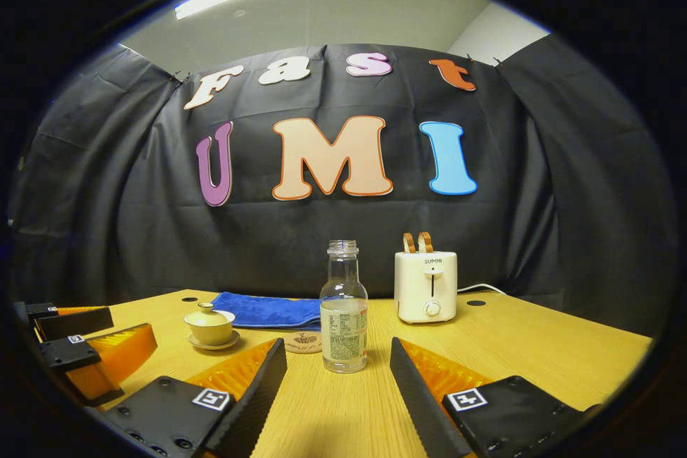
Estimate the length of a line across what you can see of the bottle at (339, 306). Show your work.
Actual size ≈ 5.9 cm
Edge pixels: (320, 306), (367, 306)
Size in the image = 367 - 320 = 47 px
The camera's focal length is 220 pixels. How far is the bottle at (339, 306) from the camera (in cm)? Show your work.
Distance = focal length * actual size / size in the image = 220 * 5.9 / 47 = 27.6 cm
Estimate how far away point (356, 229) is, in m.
0.66
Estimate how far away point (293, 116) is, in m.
0.66
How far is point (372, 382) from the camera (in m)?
0.24
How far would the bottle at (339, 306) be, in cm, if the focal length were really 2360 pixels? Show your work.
Distance = focal length * actual size / size in the image = 2360 * 5.9 / 47 = 296.3 cm
